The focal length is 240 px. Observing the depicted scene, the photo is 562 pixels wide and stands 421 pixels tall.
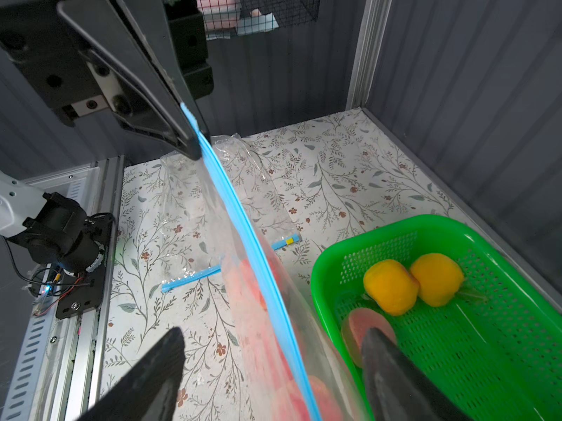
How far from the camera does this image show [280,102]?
2.302 ft

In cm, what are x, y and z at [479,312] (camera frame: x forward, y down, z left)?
(35.9, 14.0, -29.5)

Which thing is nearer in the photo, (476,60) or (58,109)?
(58,109)

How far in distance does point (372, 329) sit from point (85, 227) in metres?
0.615

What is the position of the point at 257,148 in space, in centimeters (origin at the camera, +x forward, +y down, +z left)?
(65.1, -16.1, 6.5)

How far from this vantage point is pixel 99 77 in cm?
11.4

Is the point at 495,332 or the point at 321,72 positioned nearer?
the point at 495,332

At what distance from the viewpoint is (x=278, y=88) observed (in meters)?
0.667

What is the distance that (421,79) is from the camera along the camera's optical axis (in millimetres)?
549

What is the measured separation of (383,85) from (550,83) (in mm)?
369

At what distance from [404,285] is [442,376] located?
0.126 metres

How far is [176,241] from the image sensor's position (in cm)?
48.7

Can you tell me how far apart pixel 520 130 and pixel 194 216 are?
619 millimetres

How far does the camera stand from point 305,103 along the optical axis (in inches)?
28.78

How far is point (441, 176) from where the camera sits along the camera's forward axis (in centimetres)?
56.4

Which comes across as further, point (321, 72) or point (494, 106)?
point (321, 72)

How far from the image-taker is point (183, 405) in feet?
1.083
